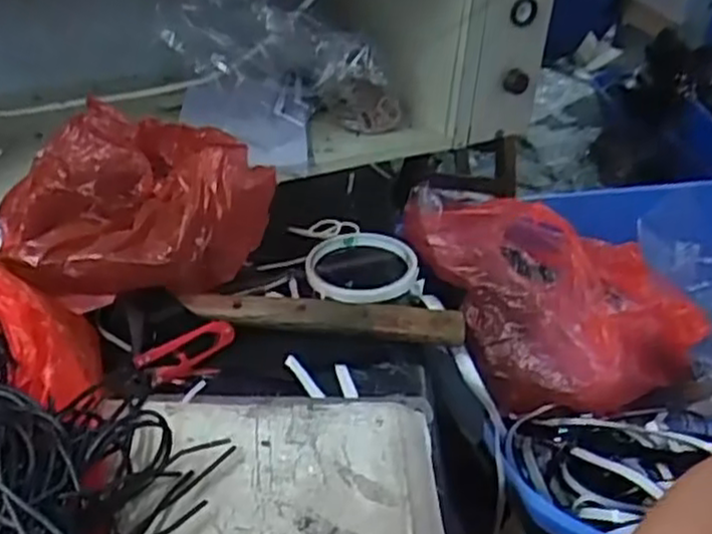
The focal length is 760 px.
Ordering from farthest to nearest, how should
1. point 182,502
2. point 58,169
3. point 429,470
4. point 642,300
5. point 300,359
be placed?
point 642,300
point 58,169
point 300,359
point 429,470
point 182,502

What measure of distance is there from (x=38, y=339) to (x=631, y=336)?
1.841ft

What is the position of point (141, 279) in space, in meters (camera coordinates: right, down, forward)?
(-0.136, 0.008, 0.486)

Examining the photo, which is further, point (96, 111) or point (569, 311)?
point (569, 311)

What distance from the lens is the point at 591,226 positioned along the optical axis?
3.002 ft

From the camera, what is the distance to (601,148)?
2.228 metres

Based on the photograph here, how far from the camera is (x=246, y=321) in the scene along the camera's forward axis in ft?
1.681

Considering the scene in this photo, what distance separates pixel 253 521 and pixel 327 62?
47.7 centimetres

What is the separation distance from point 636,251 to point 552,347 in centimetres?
16.7

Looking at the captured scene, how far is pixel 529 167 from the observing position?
2.189 metres

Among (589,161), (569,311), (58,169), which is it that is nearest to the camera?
(58,169)

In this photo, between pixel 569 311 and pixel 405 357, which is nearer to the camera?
pixel 405 357

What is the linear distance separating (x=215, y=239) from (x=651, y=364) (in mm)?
475

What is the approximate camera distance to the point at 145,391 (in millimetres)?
465

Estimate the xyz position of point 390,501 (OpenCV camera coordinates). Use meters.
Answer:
(0.017, 0.119, 0.386)

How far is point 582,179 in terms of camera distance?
2.124m

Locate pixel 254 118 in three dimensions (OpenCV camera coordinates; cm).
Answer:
(-9.6, -14.0, 72.1)

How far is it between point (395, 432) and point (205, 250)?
177 millimetres

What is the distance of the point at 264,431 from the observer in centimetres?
41.9

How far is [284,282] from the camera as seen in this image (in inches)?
22.70

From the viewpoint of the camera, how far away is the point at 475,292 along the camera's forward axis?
72.7cm

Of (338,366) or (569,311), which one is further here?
(569,311)

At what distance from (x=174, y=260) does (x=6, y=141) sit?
0.367m
